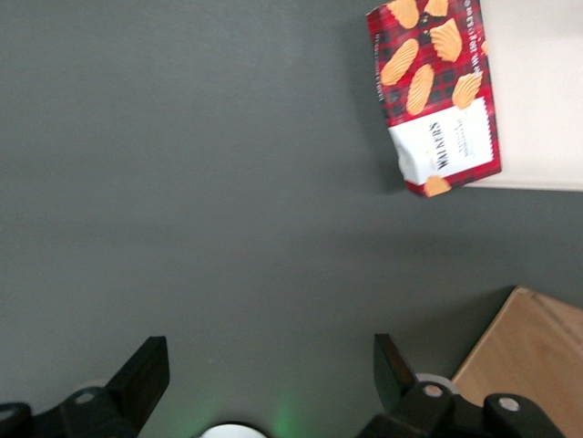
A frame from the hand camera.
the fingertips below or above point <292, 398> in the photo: above
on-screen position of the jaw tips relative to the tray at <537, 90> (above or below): below
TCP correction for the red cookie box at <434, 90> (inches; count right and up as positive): (6.5, 6.2)
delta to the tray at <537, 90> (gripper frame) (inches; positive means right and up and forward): (11.6, 6.4, 10.7)
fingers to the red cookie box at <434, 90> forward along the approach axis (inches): 9.7
